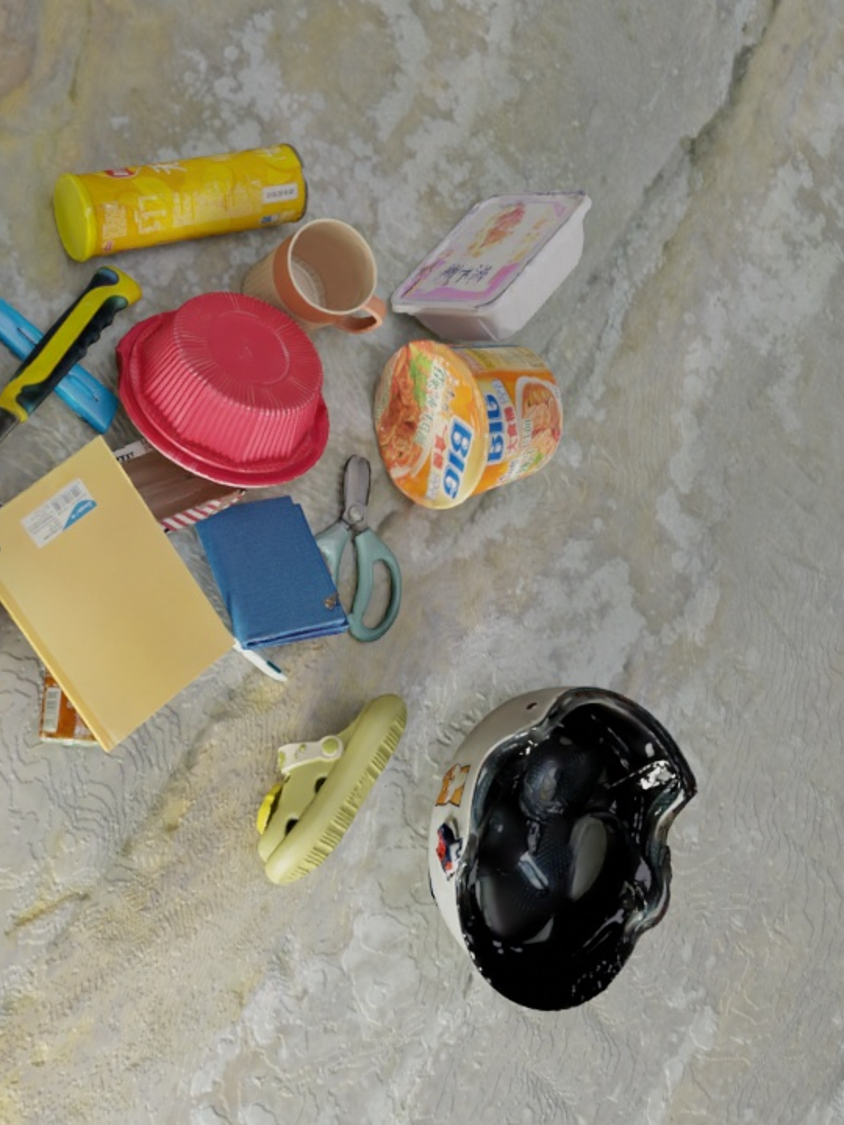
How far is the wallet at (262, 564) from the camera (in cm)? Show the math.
Edges: (245, 502), (295, 642)
Physical size across the view ≈ 12.7 cm
Size in pixels = sqrt((295 - 245)^2 + (642 - 502)^2) = 149 px
Focal length ≈ 1430 px
Depth = focal length * physical size / size in pixels = 1430 * 12.7 / 149 = 121.9 cm
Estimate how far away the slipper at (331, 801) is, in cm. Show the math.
Edges: (389, 694), (275, 885)
Physical size across the view ≈ 19.1 cm
Size in pixels = sqrt((389 - 275)^2 + (885 - 694)^2) = 222 px
Depth = focal length * physical size / size in pixels = 1430 * 19.1 / 222 = 123.0 cm
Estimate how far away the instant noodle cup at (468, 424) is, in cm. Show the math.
Edges: (374, 424), (563, 424)
Physical size across the view ≈ 17.0 cm
Size in pixels = 563 - 374 = 189 px
Depth = focal length * physical size / size in pixels = 1430 * 17.0 / 189 = 128.6 cm
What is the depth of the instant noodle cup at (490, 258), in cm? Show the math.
Edges: (579, 192), (442, 339)
Physical size across the view ≈ 18.6 cm
Size in pixels = sqrt((579 - 442)^2 + (339 - 192)^2) = 201 px
Depth = focal length * physical size / size in pixels = 1430 * 18.6 / 201 = 132.3 cm
